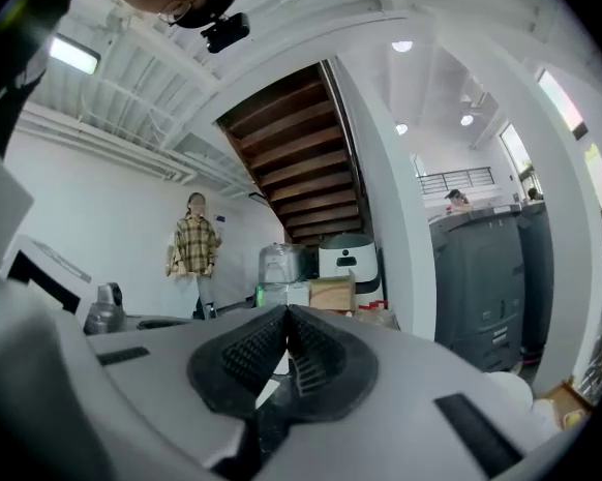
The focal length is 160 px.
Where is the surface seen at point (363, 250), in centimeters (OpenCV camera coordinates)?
(52.1, 9.0, 125.8)

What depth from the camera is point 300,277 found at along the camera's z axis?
5.478 ft

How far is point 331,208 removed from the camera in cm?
225.6

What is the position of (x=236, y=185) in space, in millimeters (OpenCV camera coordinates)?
(-1188, -1004, 2618)

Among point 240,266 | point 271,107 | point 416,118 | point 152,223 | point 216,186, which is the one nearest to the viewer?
point 271,107

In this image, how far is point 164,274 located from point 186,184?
1.546 metres

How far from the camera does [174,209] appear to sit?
203.3 centimetres

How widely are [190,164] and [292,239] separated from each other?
6.785ft

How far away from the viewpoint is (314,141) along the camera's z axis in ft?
4.834

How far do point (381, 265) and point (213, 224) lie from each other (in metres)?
2.819

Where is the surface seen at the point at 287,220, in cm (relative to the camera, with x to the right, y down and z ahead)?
(-23.3, -32.9, 257.6)

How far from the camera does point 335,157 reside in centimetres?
160.0

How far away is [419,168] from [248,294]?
722.8 cm

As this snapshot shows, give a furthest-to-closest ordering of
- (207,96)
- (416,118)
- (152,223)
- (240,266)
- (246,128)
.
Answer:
1. (416,118)
2. (240,266)
3. (152,223)
4. (246,128)
5. (207,96)

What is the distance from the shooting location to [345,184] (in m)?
1.907

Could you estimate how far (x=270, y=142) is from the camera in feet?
5.102

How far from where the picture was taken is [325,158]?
5.402 ft

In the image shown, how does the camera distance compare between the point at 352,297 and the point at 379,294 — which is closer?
the point at 352,297

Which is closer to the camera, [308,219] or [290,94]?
[290,94]

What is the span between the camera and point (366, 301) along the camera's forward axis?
116.0 cm

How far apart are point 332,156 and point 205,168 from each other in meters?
1.822

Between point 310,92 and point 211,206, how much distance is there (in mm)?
2535

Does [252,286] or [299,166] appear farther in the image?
[252,286]
